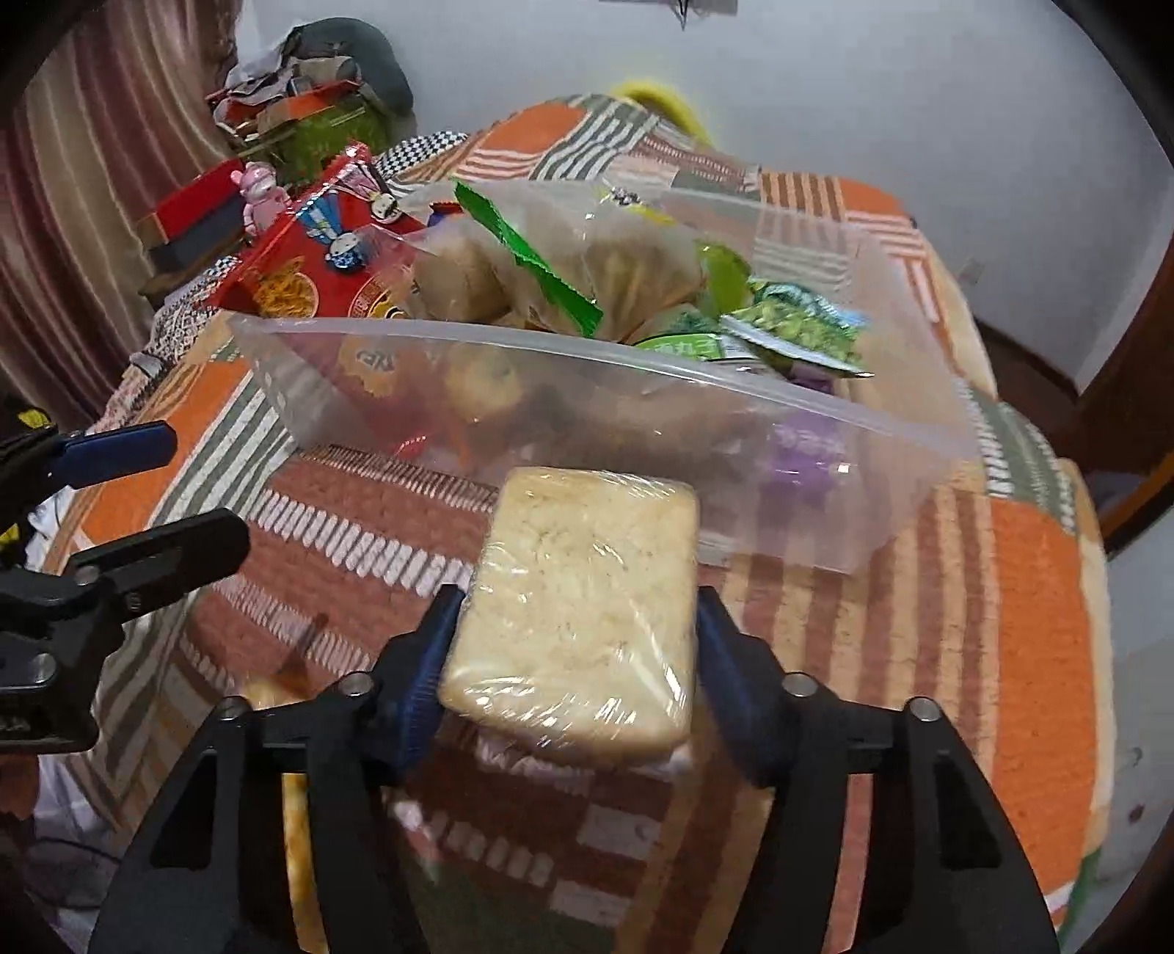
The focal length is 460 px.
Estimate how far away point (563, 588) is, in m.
0.106
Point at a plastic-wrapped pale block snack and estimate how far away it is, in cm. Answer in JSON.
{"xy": [572, 654], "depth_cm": 9.4}
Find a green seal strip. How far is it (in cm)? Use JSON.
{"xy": [585, 312], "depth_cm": 10.4}
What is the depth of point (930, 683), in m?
0.112
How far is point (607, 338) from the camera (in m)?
0.125
